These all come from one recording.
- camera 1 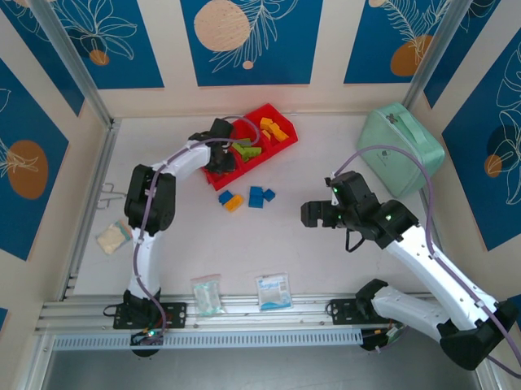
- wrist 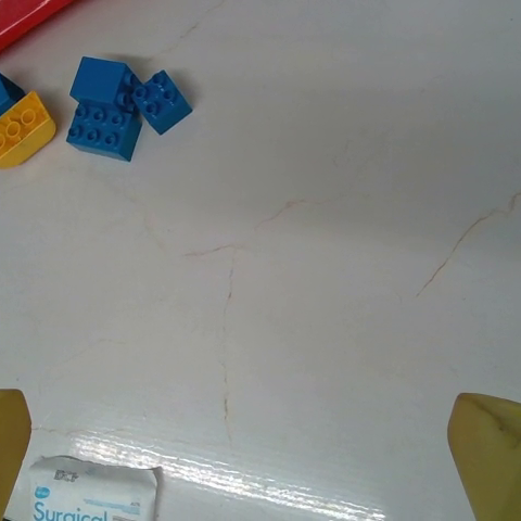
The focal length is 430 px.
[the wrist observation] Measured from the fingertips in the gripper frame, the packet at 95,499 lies 9.9 cm left, 20.8 cm down and 11.7 cm forward.
